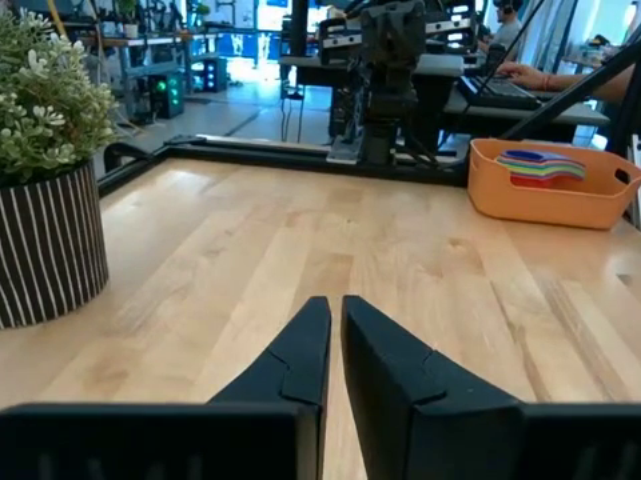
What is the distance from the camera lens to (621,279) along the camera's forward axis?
0.47 meters

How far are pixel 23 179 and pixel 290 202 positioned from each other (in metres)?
0.36

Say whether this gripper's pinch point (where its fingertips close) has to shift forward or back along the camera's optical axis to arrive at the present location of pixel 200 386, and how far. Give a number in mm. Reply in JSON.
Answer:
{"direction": "forward", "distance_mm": 181}

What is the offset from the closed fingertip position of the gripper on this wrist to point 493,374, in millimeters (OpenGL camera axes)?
(122, -78, -212)

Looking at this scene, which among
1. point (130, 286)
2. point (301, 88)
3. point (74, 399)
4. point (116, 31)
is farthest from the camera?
point (116, 31)

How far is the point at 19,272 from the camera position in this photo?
1.018 ft

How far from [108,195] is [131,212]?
75mm

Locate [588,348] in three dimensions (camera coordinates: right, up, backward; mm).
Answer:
(216, -88, -359)

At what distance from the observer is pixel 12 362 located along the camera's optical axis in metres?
0.30

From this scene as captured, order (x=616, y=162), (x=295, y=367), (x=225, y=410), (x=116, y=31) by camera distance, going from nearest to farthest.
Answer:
(x=225, y=410)
(x=295, y=367)
(x=616, y=162)
(x=116, y=31)

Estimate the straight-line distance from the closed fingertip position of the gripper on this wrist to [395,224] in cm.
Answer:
46.1

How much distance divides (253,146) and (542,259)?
1.709 feet

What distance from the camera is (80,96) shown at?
31.2cm

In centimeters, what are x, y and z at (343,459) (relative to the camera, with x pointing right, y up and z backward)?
(1.3, -12.7, -24.8)

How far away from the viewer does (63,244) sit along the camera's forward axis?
327mm

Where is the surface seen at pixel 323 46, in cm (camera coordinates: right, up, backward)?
(0.3, 24.4, -54.4)

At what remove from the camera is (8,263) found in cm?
30.4

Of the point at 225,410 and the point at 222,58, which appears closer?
the point at 225,410

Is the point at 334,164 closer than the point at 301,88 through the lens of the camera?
Yes

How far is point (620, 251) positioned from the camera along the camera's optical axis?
53.3 cm

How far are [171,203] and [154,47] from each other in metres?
4.90

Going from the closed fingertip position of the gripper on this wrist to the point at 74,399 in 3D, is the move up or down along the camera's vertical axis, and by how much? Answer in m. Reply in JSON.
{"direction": "down", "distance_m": 0.084}

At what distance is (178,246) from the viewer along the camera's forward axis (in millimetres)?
472

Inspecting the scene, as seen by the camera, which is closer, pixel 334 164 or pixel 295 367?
pixel 295 367

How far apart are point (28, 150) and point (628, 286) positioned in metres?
0.55

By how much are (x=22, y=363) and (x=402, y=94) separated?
1.933 feet

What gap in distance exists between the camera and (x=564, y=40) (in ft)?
14.04
